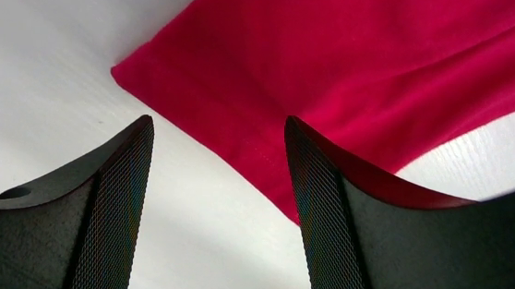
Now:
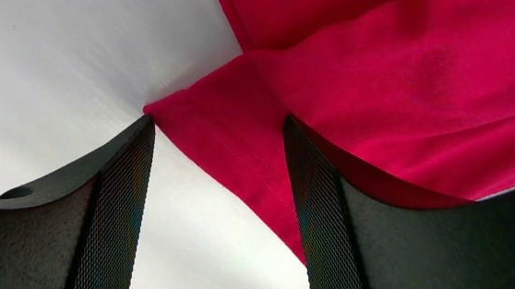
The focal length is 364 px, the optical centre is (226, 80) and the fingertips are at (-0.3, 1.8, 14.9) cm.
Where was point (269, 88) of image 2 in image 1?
[233, 30]
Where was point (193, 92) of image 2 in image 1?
[158, 43]
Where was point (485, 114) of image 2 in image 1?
[453, 43]
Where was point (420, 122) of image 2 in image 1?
[389, 58]
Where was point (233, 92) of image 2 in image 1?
[196, 38]
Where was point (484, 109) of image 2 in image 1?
[451, 37]
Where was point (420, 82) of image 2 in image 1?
[384, 13]
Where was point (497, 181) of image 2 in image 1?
[471, 115]
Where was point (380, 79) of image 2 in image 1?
[344, 14]
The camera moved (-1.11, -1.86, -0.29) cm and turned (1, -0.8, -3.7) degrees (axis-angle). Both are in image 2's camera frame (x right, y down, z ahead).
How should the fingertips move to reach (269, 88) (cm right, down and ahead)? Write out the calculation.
Match in image 1: (233, 30)
Lens distortion: small
With the camera's turn undone = (233, 30) rotated by (-1, 0.8, 3.7) degrees = (241, 37)
Parallax in y = 37 - 88 = -51 px
Pixels from centre = 37 - 80 = -43 px
Depth = (focal length * move down - pixels from centre * move ahead) / parallax = (364 * (-1.86) - (-43) * (-0.29)) / (-51) = (-677.04 - 12.47) / (-51) = -689.51 / (-51) = 13.5 cm
Right of the camera = (x - centre x) * depth / focal length = (269 - 226) * 13.5 / 364 = 1.6 cm
Down from the camera = (y - centre y) * depth / focal length = (88 - 80) * 13.5 / 364 = 0.3 cm
From the fingertips = (right, down, depth) - fingertips = (1.6, 0.3, 13.5) - (-0.3, 1.8, 14.9) = (1.9, -1.5, -1.4) cm
Is that point where the fingertips would close? no
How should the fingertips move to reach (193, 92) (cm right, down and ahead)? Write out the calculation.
Match in image 1: (158, 43)
Lens distortion: small
With the camera's turn undone = (158, 43) rotated by (-1, 0.8, 3.7) degrees = (166, 45)
Parallax in y = 45 - 92 = -47 px
Pixels from centre = 45 - 80 = -35 px
Depth = (focal length * move down - pixels from centre * move ahead) / parallax = (364 * (-1.86) - (-35) * (-0.29)) / (-47) = (-677.04 - 10.15) / (-47) = -687.19 / (-47) = 14.6 cm
Right of the camera = (x - centre x) * depth / focal length = (193 - 226) * 14.6 / 364 = -1.3 cm
Down from the camera = (y - centre y) * depth / focal length = (92 - 80) * 14.6 / 364 = 0.5 cm
From the fingertips = (right, down, depth) - fingertips = (-1.3, 0.5, 14.6) - (-0.3, 1.8, 14.9) = (-1.0, -1.3, -0.3) cm
Is that point where the fingertips would close? maybe
